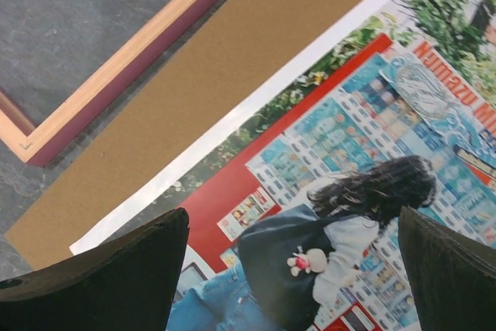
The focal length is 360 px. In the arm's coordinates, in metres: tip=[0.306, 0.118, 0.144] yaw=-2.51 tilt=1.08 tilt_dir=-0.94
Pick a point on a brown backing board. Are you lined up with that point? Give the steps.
Brown backing board: at (289, 2)
Where the gripper would land if lowered straight down: (293, 229)
Gap right in the picture: about -0.002 m
Gap up in the picture: about 0.177 m
Picture right, in the arm's axes = (cos(yaw), sin(yaw)) = (cos(-2.51), sin(-2.51)) = (-0.807, -0.590)
Picture up, in the arm's axes = (-sin(yaw), cos(yaw)) = (0.590, -0.807)
Move = gap right * picture right + gap up * picture up = -0.002 * (-0.807, -0.590) + 0.177 * (0.590, -0.807) = (0.106, -0.142) m
New position = tip + move = (0.306, 0.118) + (0.106, -0.142) = (0.412, -0.024) m
Length of the move = sqrt(0.106^2 + (-0.142)^2) = 0.177 m
Lined up (within 0.02 m)? 0.177 >= 0.02, so no
